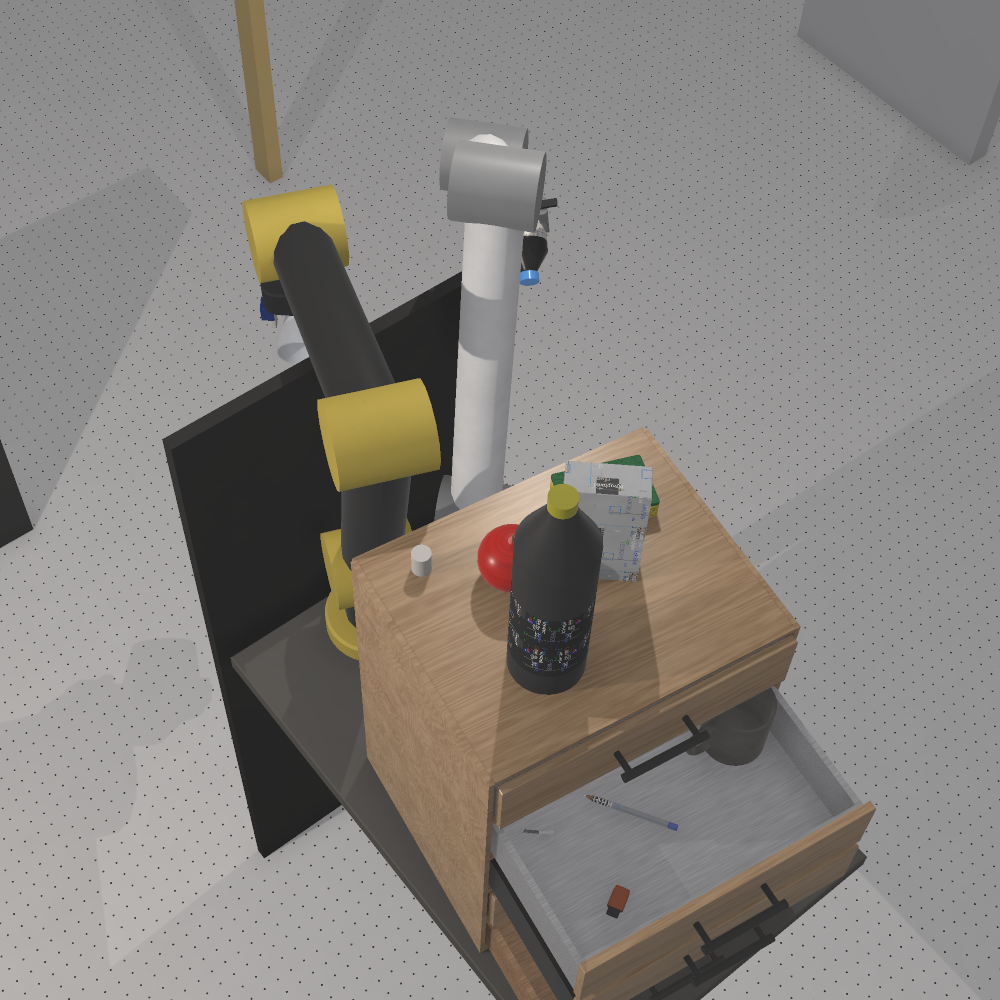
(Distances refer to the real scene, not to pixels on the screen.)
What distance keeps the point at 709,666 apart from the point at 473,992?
4.226 feet

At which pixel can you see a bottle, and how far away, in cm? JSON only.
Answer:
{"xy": [553, 594], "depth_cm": 159.9}

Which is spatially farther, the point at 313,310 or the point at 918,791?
the point at 918,791

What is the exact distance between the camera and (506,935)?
211.9 centimetres

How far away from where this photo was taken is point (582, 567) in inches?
62.12

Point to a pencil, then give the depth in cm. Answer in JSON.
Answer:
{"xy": [633, 812], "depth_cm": 189.4}

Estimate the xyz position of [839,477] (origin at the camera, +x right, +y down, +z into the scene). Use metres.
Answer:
(0.732, -0.049, 3.517)

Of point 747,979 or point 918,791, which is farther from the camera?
point 918,791

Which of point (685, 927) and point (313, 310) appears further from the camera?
point (313, 310)

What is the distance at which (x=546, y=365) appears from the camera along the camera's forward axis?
3673 millimetres

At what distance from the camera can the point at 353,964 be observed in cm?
287.5

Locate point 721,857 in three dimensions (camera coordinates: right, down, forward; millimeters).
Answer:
(254, 411, 1873)

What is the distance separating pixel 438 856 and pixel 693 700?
487 millimetres

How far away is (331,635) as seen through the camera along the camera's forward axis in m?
2.355

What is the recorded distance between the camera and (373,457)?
1825mm

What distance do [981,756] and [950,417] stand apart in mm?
832

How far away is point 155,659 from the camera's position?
10.544ft

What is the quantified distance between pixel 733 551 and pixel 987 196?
8.113 feet

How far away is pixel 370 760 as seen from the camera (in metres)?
2.257
